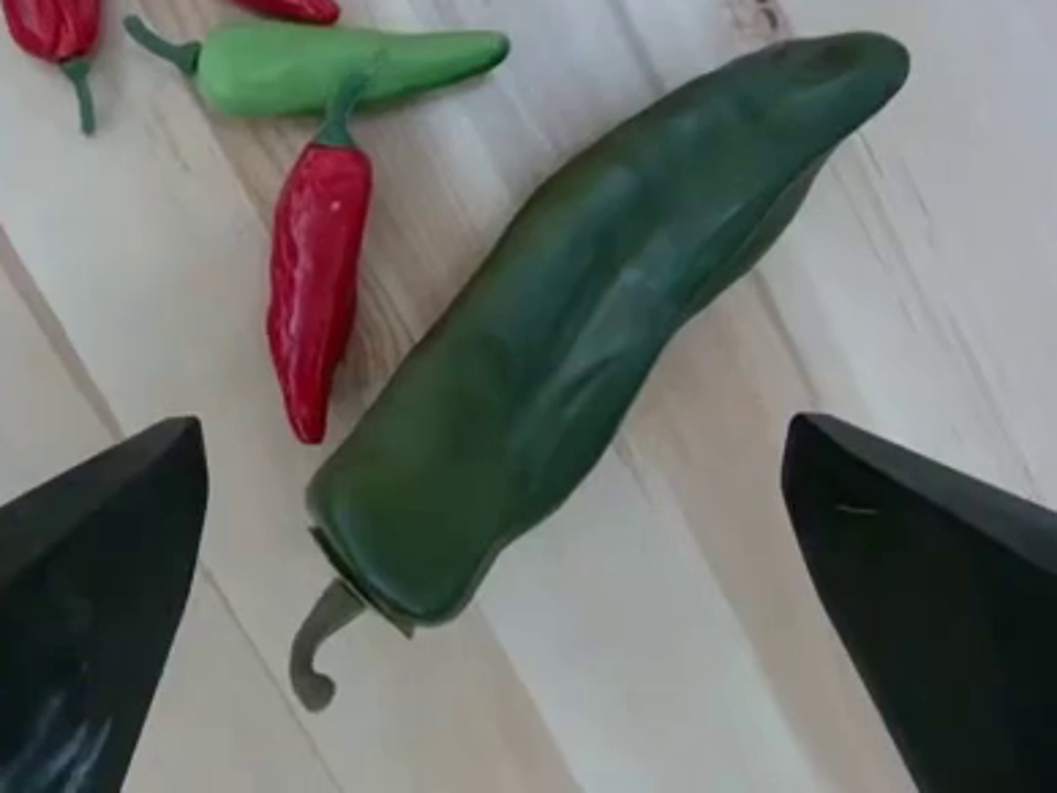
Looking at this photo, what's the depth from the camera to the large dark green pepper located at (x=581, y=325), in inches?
~6 inches.
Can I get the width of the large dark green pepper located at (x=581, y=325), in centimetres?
~3 centimetres.
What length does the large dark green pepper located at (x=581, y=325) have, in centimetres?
~15 centimetres.
